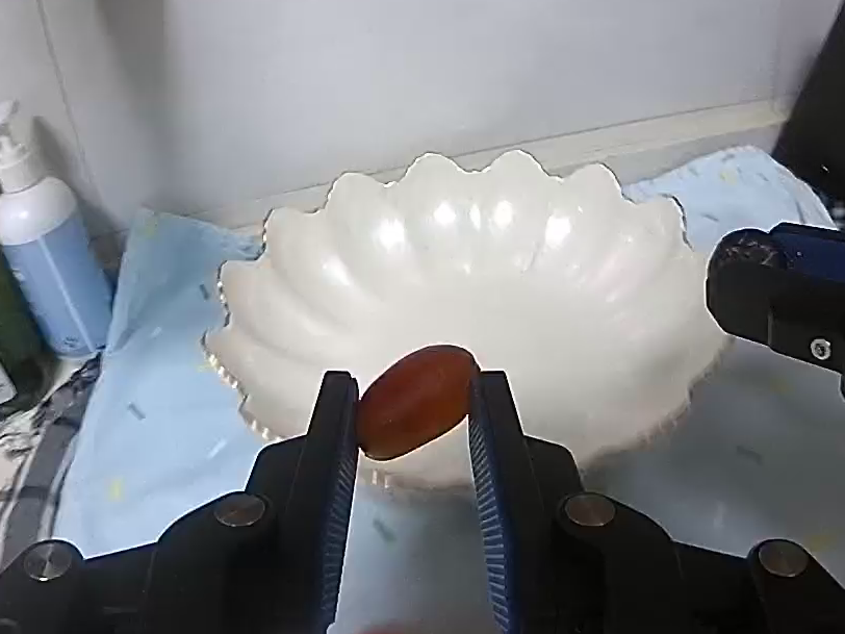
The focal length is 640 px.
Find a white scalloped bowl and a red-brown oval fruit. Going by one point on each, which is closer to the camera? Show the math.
White scalloped bowl: pixel (474, 248), depth ≈ 44.4 cm
Red-brown oval fruit: pixel (417, 400), depth ≈ 11.8 cm
Depths: 11.8 < 44.4
Closer to the camera: red-brown oval fruit
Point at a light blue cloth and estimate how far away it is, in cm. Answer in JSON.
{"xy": [150, 405], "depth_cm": 36.6}
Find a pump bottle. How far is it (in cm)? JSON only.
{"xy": [45, 248], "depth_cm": 35.1}
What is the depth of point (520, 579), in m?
0.071
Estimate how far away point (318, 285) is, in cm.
41.5
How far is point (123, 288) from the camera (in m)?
0.413
